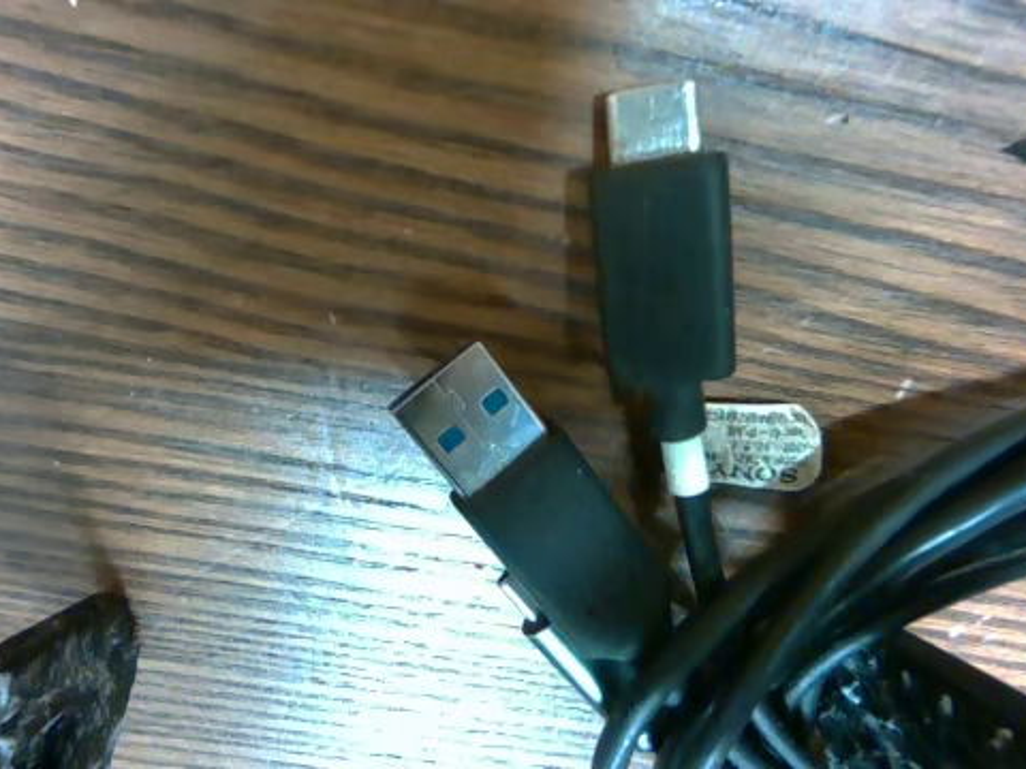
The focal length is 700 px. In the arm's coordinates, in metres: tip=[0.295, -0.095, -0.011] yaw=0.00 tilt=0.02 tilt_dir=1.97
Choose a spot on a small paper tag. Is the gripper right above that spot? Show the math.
Small paper tag: at (764, 438)
Spot straight below the gripper: (468, 628)
Offset right in the image ~ 0.034 m
Offset up in the image ~ 0.032 m
Image right, in the arm's axes = (cos(yaw), sin(yaw)) = (cos(0.00), sin(0.00)) = (1.000, 0.000)
Image up, in the arm's axes = (-sin(yaw), cos(yaw)) = (0.000, 1.000)
Move = offset right * image right + offset up * image up = 0.034 * (1.000, 0.000) + 0.032 * (0.000, 1.000) = (0.034, 0.032) m
Target = tip + move = (0.295, -0.095) + (0.034, 0.032) = (0.329, -0.063) m
Distance to move = sqrt(0.034**2 + 0.032**2) = 0.047 m
Lined up (within 0.02 m)? 0.047 >= 0.02, so no
